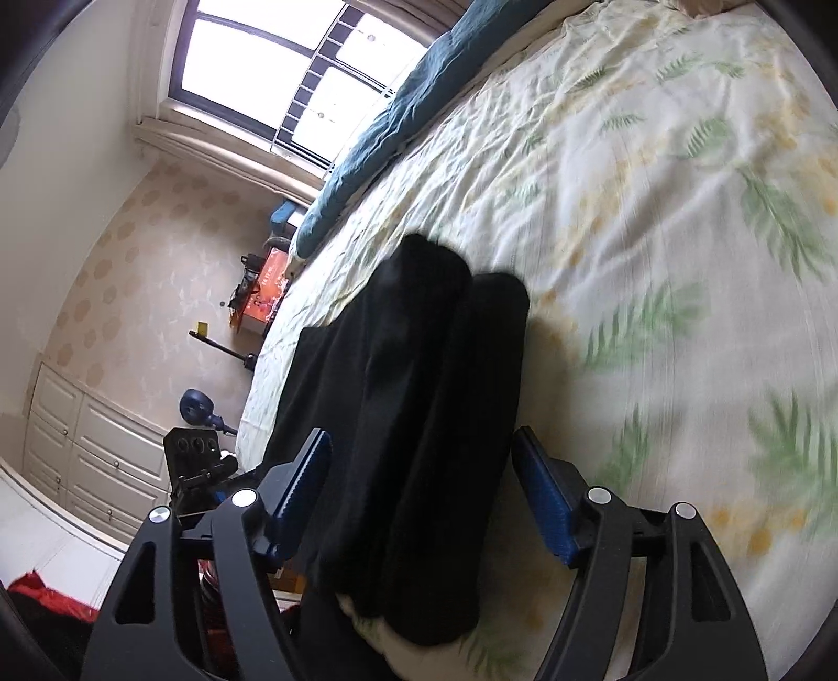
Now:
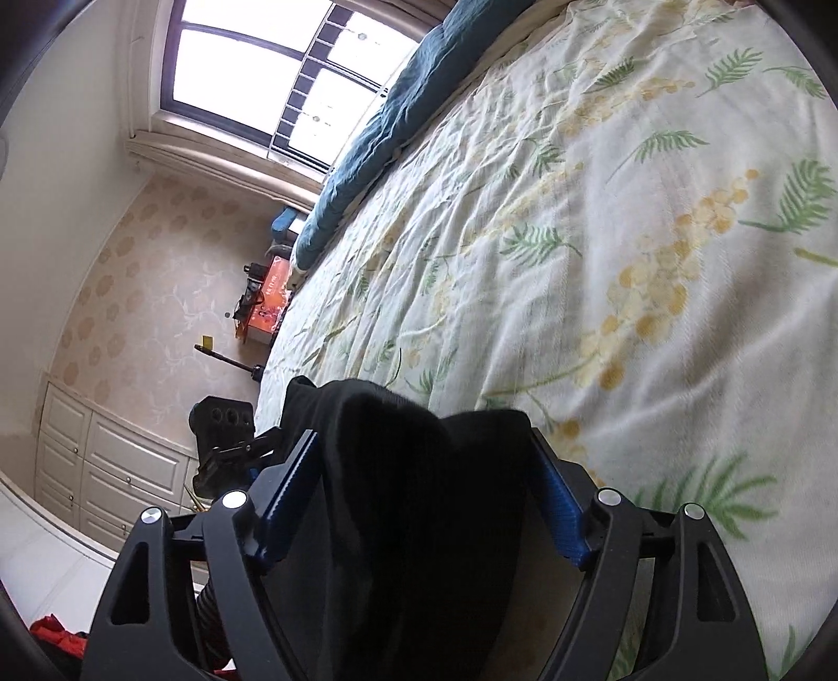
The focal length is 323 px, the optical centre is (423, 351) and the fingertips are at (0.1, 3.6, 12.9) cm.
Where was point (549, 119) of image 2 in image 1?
[538, 114]
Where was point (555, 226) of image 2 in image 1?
[537, 183]
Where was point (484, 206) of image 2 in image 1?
[482, 179]
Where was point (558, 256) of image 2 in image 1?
[538, 199]
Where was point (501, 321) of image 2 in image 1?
[496, 247]
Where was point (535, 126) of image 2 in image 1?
[526, 119]
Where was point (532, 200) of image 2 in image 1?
[521, 170]
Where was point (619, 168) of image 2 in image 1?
[584, 142]
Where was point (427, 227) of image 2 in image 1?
[433, 200]
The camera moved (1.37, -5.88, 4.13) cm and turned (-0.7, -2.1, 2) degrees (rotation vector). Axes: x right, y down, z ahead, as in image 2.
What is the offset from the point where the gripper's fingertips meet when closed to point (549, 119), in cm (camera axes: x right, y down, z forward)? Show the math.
Match in image 1: (538, 114)
Lens distortion: too large to triangulate
Depth ≈ 19.0 cm
Right of the camera ≈ 9.9 cm
Down from the camera ≈ -18.3 cm
Offset = (right, down, depth) − fingertips = (9.9, -18.3, 19.0) − (0.1, 3.6, 12.9) = (9.8, -21.9, 6.1) cm
Between the fingers? no
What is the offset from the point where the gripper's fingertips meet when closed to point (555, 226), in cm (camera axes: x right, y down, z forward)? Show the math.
Match in image 1: (537, 183)
Lens distortion: too large to triangulate
Depth ≈ 14.8 cm
Right of the camera ≈ 6.9 cm
Down from the camera ≈ -6.5 cm
Offset = (right, down, depth) − fingertips = (6.9, -6.5, 14.8) − (0.1, 3.6, 12.9) = (6.8, -10.1, 1.9) cm
Between the fingers? no
